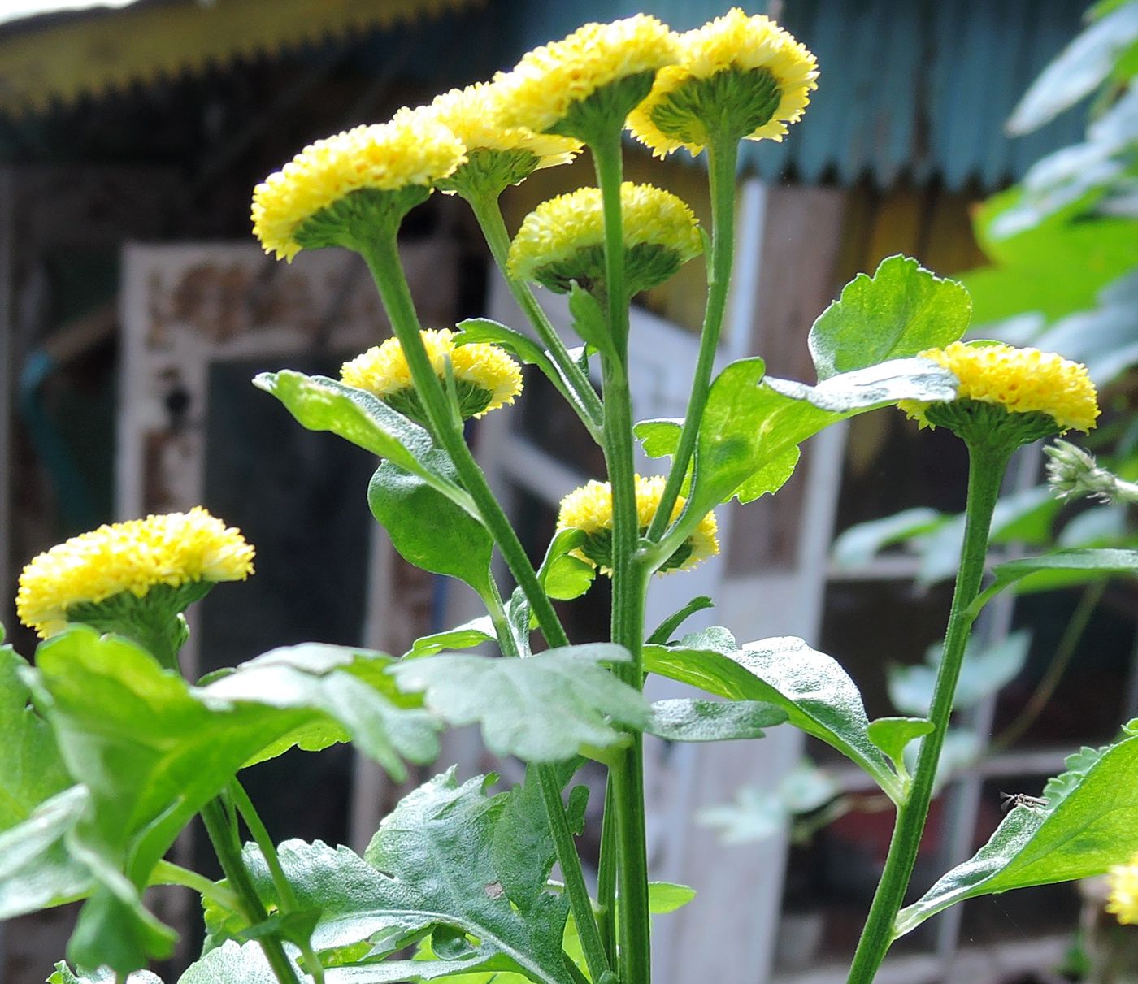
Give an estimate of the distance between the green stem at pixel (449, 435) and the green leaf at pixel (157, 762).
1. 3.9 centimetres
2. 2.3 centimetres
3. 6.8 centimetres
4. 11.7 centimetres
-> 3
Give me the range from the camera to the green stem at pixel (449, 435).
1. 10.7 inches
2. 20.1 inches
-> 1
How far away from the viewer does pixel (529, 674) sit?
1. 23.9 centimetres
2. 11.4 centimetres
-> 1
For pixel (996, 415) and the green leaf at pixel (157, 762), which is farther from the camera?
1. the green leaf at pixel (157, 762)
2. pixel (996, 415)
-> 2
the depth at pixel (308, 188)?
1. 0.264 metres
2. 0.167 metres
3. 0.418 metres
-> 1
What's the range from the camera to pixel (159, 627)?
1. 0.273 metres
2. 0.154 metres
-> 1
